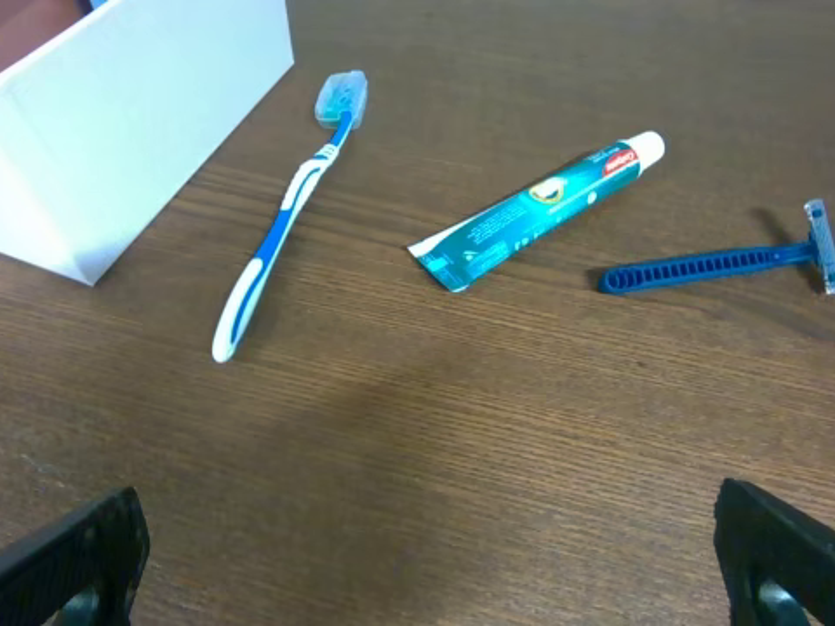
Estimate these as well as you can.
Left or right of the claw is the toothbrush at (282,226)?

Left.

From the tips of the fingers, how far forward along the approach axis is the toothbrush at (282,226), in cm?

17.8 cm.

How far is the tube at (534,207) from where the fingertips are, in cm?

19.6 cm.

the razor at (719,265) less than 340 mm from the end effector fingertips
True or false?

True.

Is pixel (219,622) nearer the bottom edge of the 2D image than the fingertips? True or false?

True.

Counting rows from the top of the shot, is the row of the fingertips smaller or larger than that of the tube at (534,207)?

Larger.

